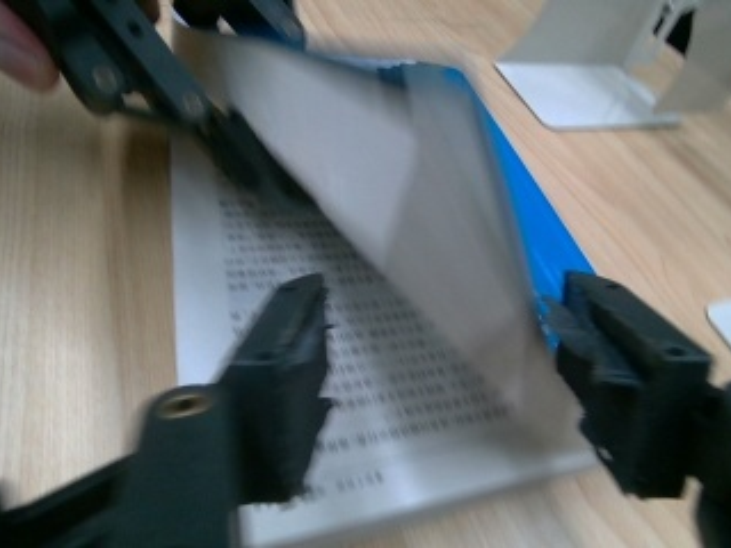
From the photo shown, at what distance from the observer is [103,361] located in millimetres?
180

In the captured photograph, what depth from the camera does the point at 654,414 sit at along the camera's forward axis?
0.224ft

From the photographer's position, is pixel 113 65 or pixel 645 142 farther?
pixel 645 142

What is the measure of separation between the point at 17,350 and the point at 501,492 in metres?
0.17

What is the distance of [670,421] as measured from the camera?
6.9 centimetres

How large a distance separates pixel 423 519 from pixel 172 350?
0.11m

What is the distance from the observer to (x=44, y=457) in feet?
0.52

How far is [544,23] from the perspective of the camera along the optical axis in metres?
0.36

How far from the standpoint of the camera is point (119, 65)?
0.17 m

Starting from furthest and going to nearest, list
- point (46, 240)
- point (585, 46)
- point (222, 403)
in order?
point (585, 46), point (46, 240), point (222, 403)

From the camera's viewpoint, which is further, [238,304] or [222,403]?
[238,304]

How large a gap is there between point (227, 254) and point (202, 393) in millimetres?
155

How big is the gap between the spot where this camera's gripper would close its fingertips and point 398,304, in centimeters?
10.5

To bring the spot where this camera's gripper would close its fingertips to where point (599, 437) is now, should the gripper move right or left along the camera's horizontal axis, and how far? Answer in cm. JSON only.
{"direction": "right", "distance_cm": 2.2}

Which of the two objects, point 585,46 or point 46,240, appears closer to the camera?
point 46,240

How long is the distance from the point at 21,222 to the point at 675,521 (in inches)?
11.08

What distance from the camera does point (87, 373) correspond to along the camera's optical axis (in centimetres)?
17.7

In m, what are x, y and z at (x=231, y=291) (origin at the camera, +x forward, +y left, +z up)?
(0.207, 0.054, -0.007)

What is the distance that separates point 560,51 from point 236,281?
0.33m

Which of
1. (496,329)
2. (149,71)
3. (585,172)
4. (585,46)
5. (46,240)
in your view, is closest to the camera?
(496,329)

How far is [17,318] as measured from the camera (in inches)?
7.33

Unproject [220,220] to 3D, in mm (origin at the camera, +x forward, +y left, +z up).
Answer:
(231, 65, 24)

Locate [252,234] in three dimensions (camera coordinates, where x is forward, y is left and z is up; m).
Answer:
(0.228, 0.050, 0.018)

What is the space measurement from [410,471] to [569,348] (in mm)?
106

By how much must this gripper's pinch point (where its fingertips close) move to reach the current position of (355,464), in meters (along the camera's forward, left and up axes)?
(0.059, 0.021, -0.057)

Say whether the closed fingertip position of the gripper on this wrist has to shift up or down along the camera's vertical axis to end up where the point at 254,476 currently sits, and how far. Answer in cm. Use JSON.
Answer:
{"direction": "down", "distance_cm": 2.2}

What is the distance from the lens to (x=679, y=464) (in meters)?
0.07
